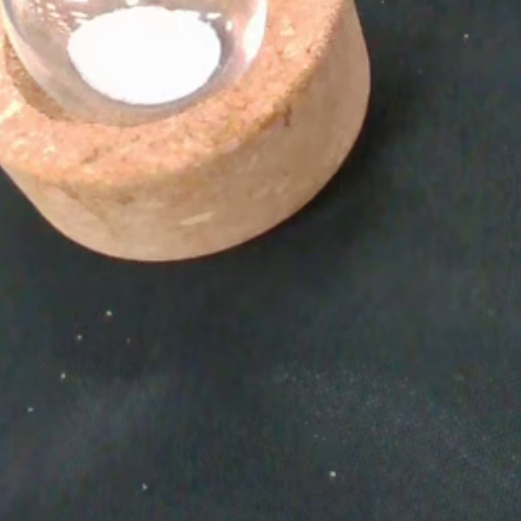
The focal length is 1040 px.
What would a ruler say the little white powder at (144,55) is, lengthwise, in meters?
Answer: 0.03 meters
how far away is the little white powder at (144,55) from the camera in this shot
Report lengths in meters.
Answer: 0.19 meters
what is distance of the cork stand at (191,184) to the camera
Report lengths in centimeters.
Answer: 18 centimeters
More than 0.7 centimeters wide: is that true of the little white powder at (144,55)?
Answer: Yes
